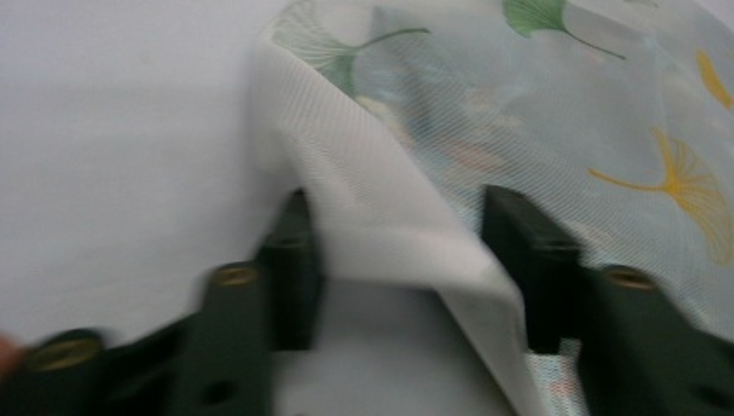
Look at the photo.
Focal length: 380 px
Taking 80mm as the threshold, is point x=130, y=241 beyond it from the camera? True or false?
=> True
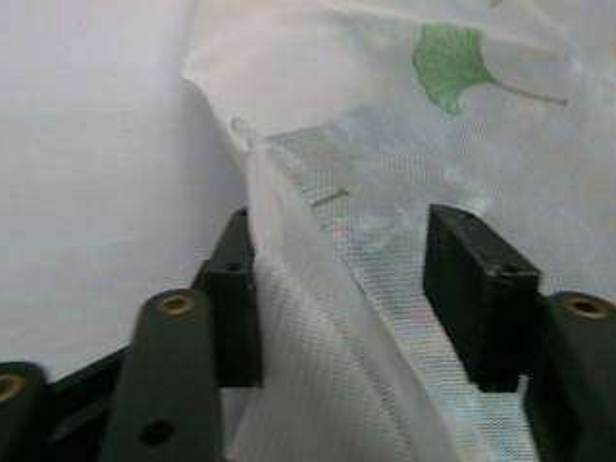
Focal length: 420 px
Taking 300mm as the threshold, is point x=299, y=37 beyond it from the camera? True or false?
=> False
